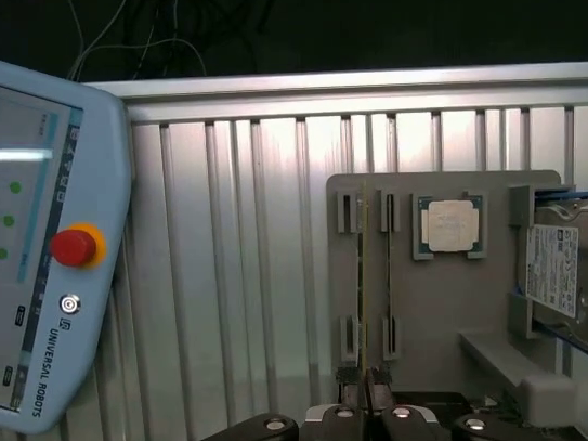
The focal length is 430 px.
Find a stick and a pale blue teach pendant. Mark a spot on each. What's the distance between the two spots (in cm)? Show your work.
Stick: pixel (388, 279), depth ≈ 37.6 cm
Pale blue teach pendant: pixel (48, 234), depth ≈ 34.5 cm
Difference in the image plane ≈ 28.3 cm
Depth difference = 37.6 - 34.5 = 3.1 cm
Total distance = √(difference in the image plane² + depth difference²) = √(28.3² + 3.1²) = 28.5 cm
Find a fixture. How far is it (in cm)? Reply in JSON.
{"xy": [426, 312], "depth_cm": 38.3}
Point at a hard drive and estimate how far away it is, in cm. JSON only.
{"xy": [583, 272], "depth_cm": 27.7}
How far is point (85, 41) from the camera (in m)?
1.181
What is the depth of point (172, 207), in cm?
38.0
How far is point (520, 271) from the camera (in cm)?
37.0
